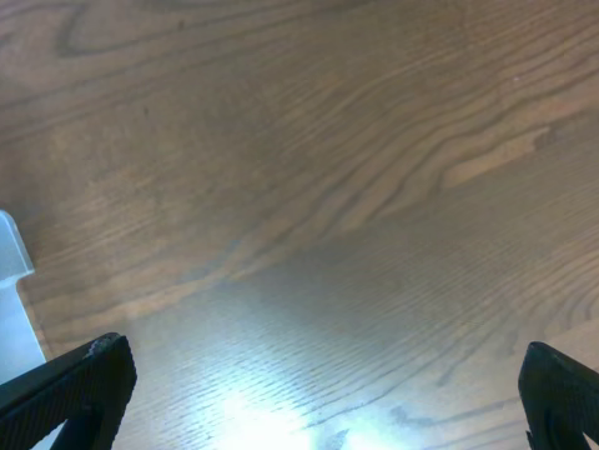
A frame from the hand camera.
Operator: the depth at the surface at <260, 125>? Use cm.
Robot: 38.2 centimeters.
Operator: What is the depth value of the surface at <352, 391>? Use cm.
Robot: 39.5 centimeters.
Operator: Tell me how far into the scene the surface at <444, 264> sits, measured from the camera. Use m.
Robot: 0.388 meters.
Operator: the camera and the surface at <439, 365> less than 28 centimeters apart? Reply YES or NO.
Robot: NO.
